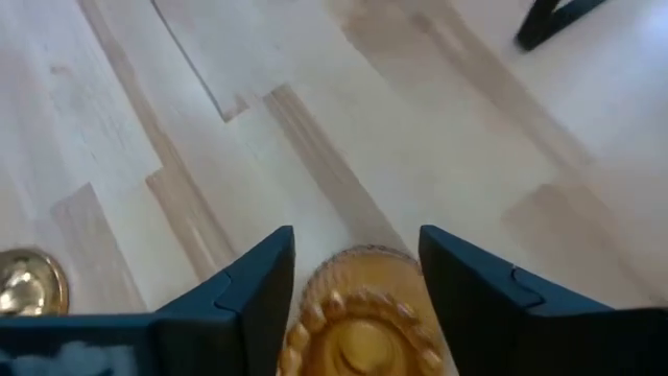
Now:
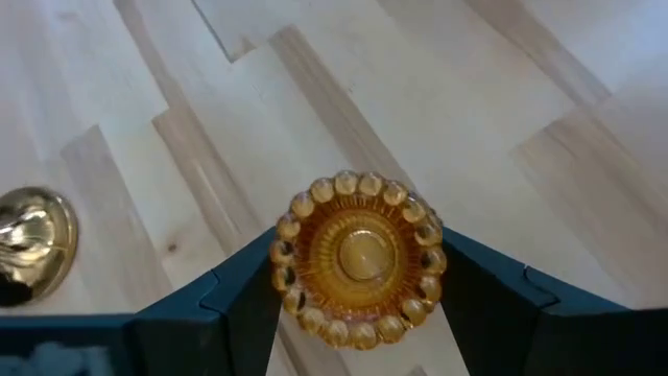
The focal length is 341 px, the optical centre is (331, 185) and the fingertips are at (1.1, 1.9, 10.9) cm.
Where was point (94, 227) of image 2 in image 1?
[85, 288]
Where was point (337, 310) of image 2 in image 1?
out of view
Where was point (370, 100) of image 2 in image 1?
[363, 162]
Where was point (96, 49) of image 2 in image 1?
[88, 103]
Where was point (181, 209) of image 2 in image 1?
[176, 273]
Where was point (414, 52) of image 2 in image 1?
[406, 114]
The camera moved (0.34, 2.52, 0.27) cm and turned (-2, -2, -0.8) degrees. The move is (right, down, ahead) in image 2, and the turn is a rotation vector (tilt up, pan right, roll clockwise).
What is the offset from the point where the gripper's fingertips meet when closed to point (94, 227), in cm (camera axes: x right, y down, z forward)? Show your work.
In image 1: (85, 288)
Lens distortion: small
With the camera's turn undone = (85, 288) rotated by (2, 2, 0.8) degrees = (104, 270)
Parallax in y = 270 - 227 = 43 px
Pixels from centre = 270 - 185 = 85 px
Depth = (focal length * move down - pixels from centre * move ahead) / parallax = (341 * 2.52 - 85 * 0.27) / 43 = (859.32 - 22.95) / 43 = 836.37 / 43 = 19.5 cm
Right of the camera: about -13.8 cm
Down from the camera: about 2.4 cm
From the fingertips = (right, down, depth) - fingertips = (-13.8, 2.4, 19.5) - (1.1, 1.9, 10.9) = (-14.9, 0.5, 8.6) cm
Between the fingers? no
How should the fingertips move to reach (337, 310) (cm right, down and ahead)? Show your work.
In image 1: out of view, so can't triangulate
Estimated depth: about 8.9 cm
Right of the camera = (x - centre x) * depth / focal length = (337 - 331) * 8.9 / 341 = 0.2 cm
Down from the camera = (y - centre y) * depth / focal length = (310 - 185) * 8.9 / 341 = 3.3 cm
From the fingertips = (right, down, depth) - fingertips = (0.2, 3.3, 8.9) - (1.1, 1.9, 10.9) = (-0.9, 1.4, -2.0) cm
Between the fingers? yes
